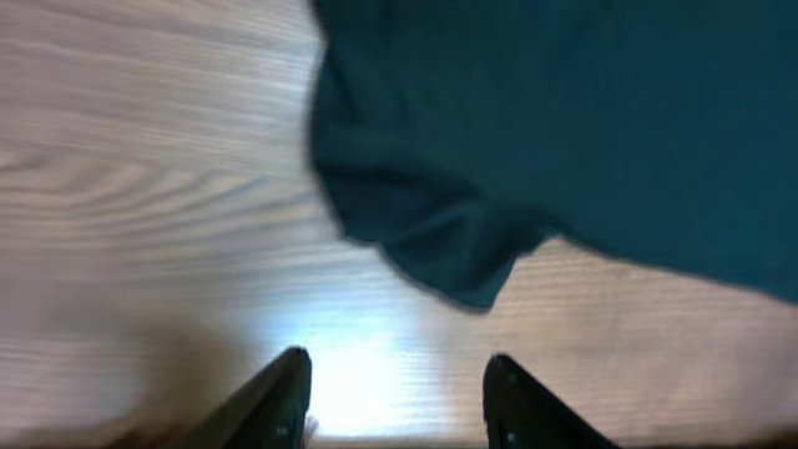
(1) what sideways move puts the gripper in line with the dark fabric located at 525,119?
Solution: Right 9.1 cm
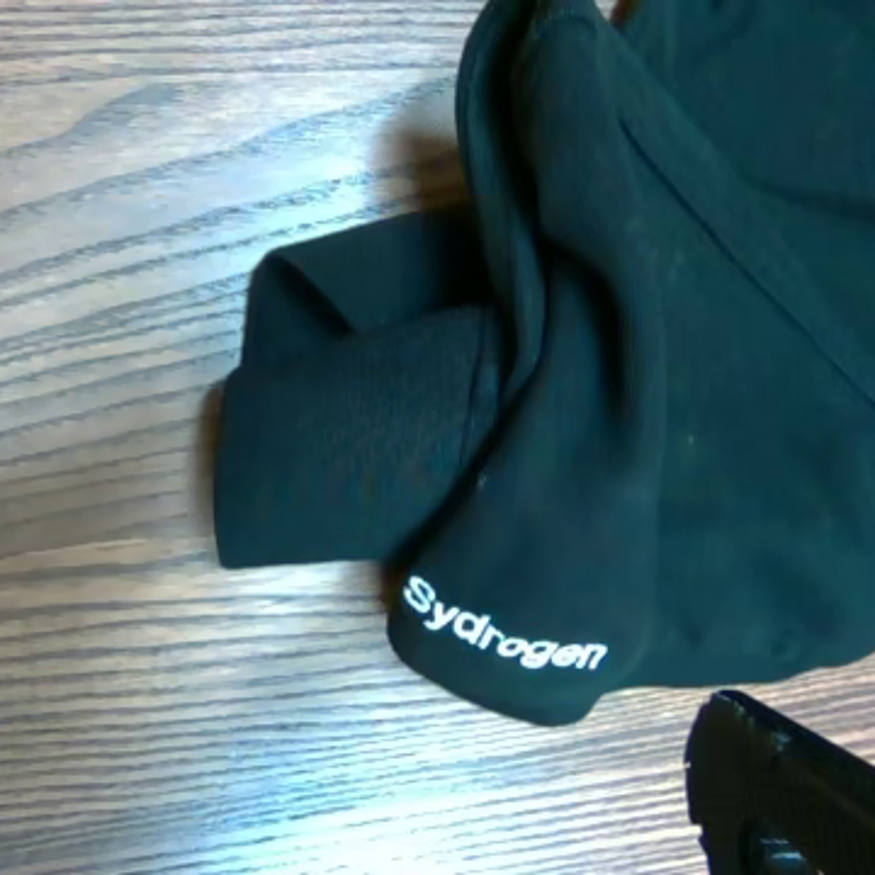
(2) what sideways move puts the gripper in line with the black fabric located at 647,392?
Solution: Right 6.0 cm
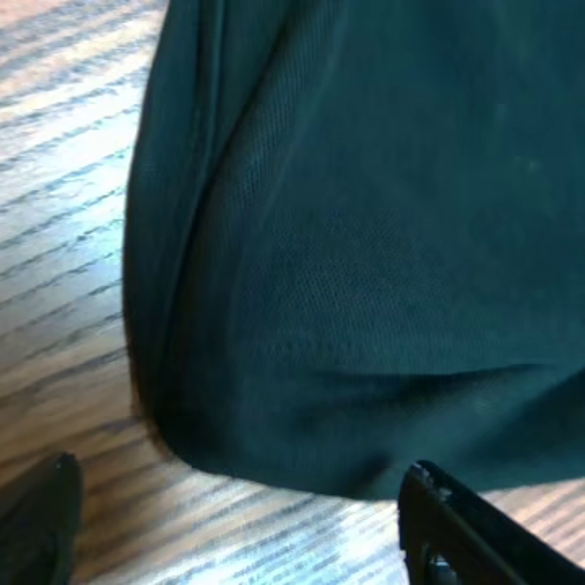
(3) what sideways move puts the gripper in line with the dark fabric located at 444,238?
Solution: Right 5.0 cm
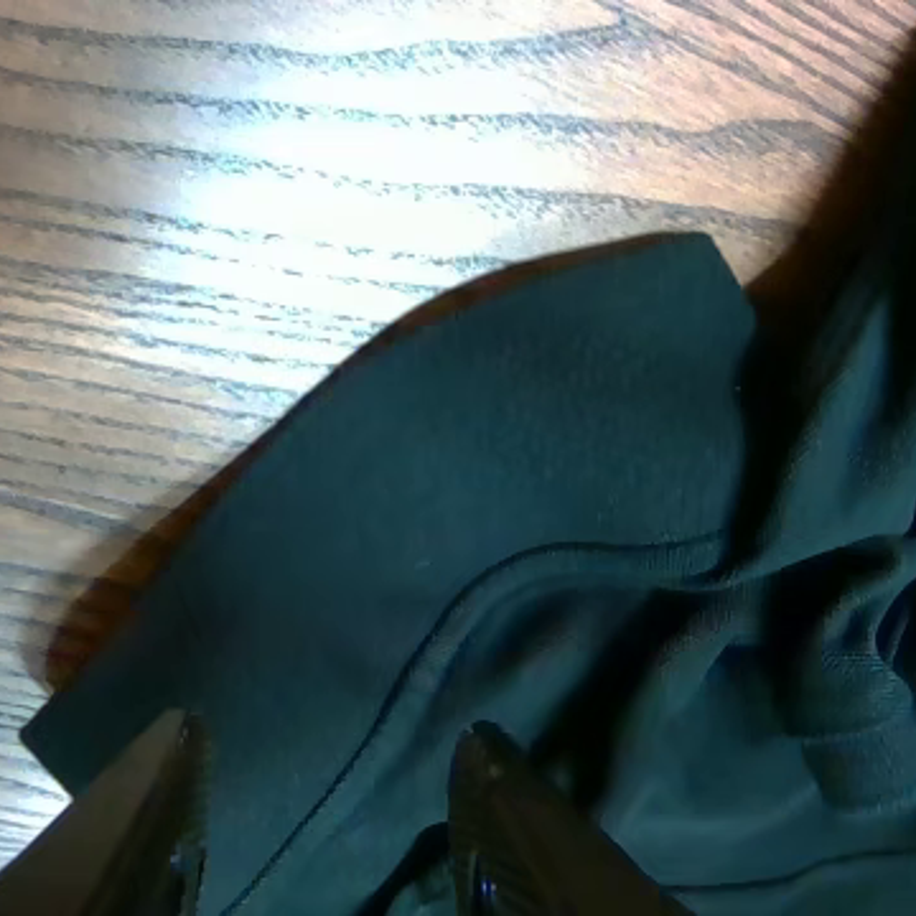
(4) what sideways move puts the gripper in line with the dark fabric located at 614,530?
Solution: Right 5.7 cm
